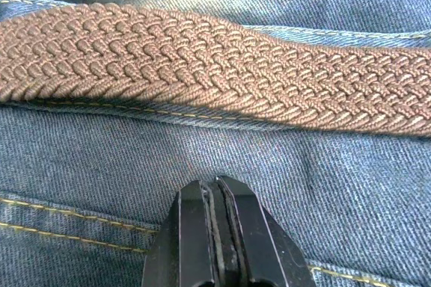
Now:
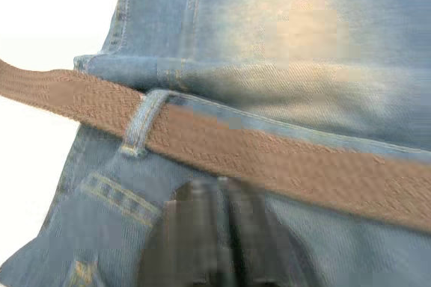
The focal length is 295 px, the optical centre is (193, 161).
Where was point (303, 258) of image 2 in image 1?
on the gripper
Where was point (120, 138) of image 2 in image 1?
out of view
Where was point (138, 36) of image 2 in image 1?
out of view
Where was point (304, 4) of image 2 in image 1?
out of view
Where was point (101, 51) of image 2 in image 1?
out of view
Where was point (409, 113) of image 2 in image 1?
out of view
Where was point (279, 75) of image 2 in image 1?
out of view
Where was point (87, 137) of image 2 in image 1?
out of view
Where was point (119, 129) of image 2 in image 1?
out of view
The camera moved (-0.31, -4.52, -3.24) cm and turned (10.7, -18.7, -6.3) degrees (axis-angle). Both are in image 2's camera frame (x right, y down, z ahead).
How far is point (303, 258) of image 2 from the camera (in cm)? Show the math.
Same point in image 1: it moves with the camera, so can't triangulate
Depth ≈ 6.4 cm
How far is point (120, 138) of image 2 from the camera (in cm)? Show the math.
Same point in image 1: out of view, so can't triangulate
Depth ≈ 11.5 cm
